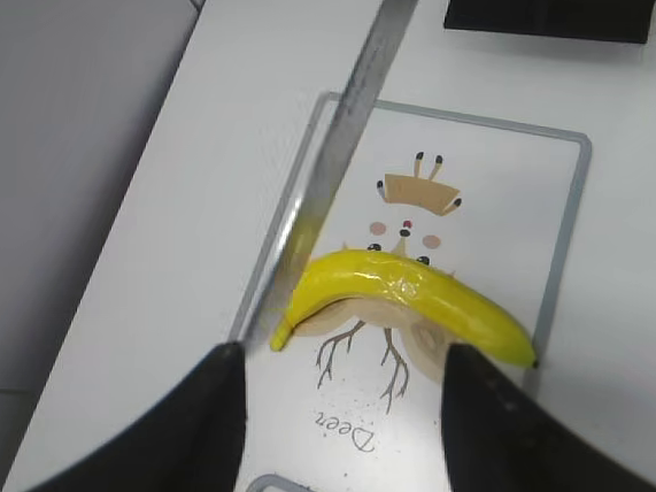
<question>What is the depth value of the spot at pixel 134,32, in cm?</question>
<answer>50.4 centimeters.</answer>
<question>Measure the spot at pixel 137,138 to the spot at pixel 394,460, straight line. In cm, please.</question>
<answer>34.8 centimeters.</answer>
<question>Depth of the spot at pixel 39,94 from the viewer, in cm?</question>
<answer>43.5 centimeters.</answer>
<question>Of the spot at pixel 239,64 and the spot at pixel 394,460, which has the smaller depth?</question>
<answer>The spot at pixel 394,460.</answer>
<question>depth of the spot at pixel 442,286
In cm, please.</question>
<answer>37.3 centimeters.</answer>
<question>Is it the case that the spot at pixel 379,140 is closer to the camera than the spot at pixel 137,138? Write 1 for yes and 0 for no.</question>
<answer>1</answer>
